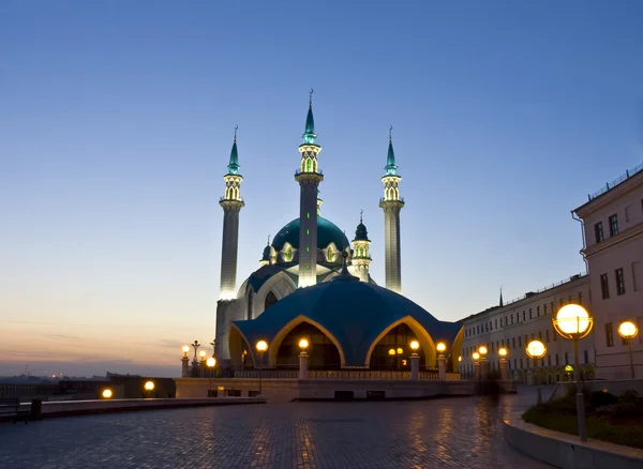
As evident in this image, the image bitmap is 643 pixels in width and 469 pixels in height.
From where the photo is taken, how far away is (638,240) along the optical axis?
3412 cm

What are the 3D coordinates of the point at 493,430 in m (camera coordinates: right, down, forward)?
(4.36, 4.98, 15.79)

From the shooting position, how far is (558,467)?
33.0 feet

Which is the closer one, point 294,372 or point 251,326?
point 294,372

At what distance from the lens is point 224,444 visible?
43.0 feet

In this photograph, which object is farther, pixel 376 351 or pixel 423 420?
pixel 376 351

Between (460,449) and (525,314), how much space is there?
66094mm

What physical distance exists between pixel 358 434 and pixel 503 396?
2210 cm

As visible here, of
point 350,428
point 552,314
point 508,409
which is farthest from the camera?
point 552,314

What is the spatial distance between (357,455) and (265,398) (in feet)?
62.8

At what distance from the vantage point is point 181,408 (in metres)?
25.2

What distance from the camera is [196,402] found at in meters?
26.2

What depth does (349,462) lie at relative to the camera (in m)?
10.9

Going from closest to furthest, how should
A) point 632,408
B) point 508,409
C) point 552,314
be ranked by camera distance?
point 632,408
point 508,409
point 552,314

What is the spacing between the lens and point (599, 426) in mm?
11344

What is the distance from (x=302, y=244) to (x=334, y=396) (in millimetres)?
30102

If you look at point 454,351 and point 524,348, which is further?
point 524,348

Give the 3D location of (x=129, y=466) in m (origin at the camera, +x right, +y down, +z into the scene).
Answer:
(-3.26, 3.93, 10.56)

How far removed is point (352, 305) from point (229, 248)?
2384 centimetres

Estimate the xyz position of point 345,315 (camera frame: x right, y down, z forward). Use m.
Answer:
(1.86, 6.24, 48.06)

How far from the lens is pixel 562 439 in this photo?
10.1 meters

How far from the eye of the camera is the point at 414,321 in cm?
4850

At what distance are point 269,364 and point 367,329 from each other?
8.31m
